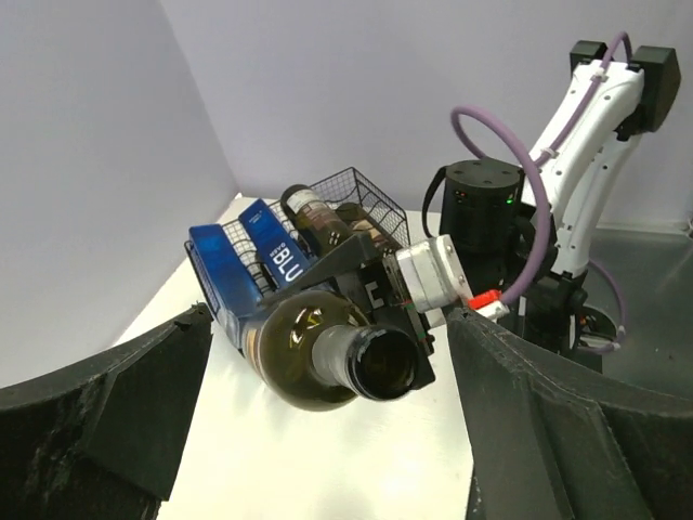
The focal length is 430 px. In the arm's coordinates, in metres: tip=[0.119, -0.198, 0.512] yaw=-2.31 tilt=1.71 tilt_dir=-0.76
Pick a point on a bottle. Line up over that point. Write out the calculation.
Bottle: at (316, 351)
Spot straight below the gripper: (342, 355)
Error right in the picture: about -0.023 m
Error up in the picture: about 0.039 m
Picture right, in the arm's axes = (cos(yaw), sin(yaw)) = (cos(-2.31), sin(-2.31)) = (-0.674, -0.739)
Picture up, in the arm's axes = (-sin(yaw), cos(yaw)) = (0.739, -0.674)
Move = error right * picture right + error up * picture up = -0.023 * (-0.674, -0.739) + 0.039 * (0.739, -0.674) = (0.044, -0.009) m
Goal = tip + move = (0.119, -0.198) + (0.044, -0.009) = (0.163, -0.207) m
Distance to move = sqrt(0.044^2 + (-0.009)^2) = 0.045 m
Already lined up (within 0.02 m)? 0.045 >= 0.02, so no
